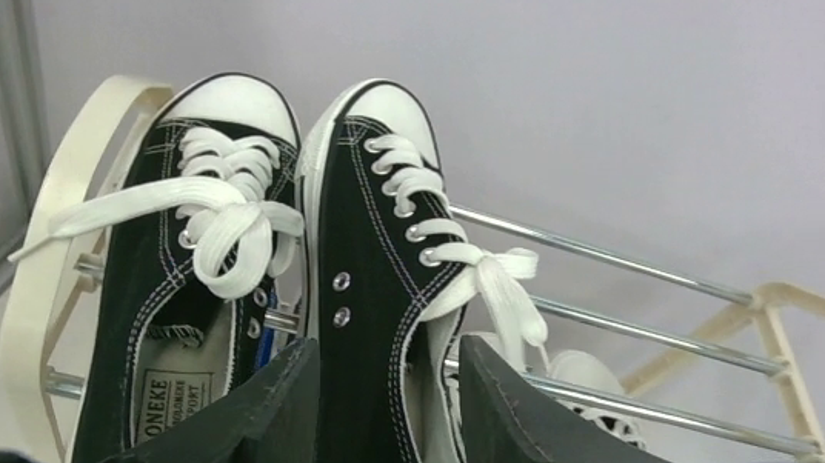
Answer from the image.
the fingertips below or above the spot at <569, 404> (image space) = above
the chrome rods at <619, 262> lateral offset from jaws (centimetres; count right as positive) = 16
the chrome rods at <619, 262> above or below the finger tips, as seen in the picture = above
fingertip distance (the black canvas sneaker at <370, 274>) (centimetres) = 10
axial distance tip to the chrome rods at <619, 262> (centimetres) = 20
